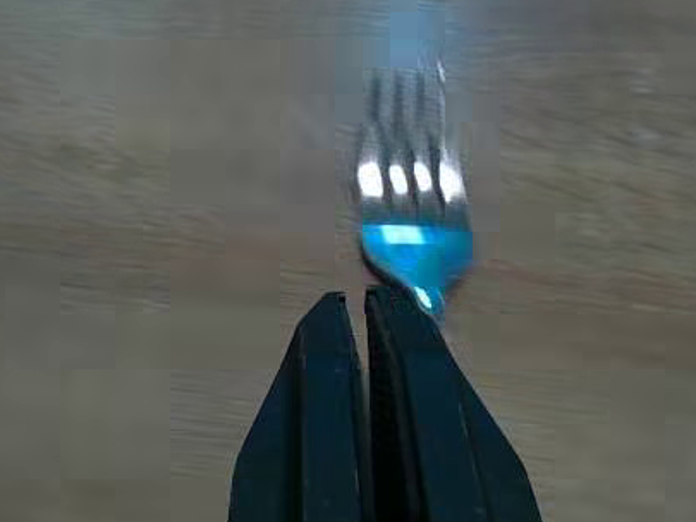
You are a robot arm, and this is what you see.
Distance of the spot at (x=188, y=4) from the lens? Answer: 0.164 m
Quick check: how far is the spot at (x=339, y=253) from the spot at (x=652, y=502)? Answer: 0.063 m
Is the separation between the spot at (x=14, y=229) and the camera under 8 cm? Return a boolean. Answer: false
